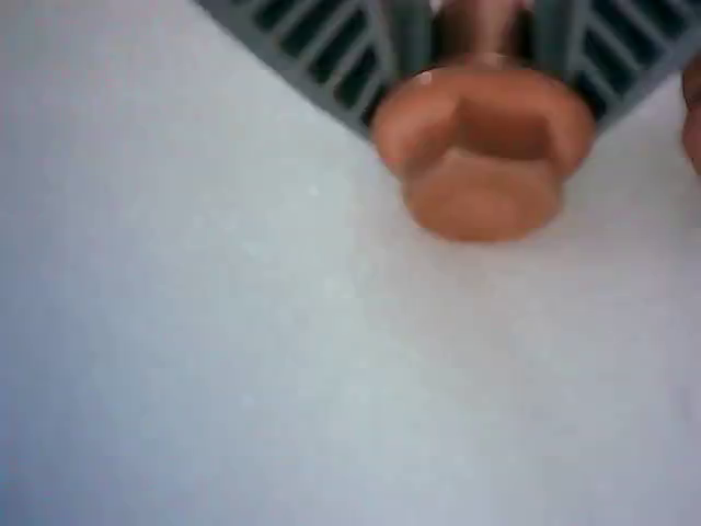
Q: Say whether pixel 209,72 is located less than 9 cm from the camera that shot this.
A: no
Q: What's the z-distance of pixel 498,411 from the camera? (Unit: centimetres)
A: 15.4 cm
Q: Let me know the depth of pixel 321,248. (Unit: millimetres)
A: 134 mm
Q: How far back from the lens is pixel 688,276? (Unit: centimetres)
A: 13.0 cm
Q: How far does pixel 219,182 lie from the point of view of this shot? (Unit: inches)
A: 5.1 in
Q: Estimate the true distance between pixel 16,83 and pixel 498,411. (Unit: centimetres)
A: 16.0 cm
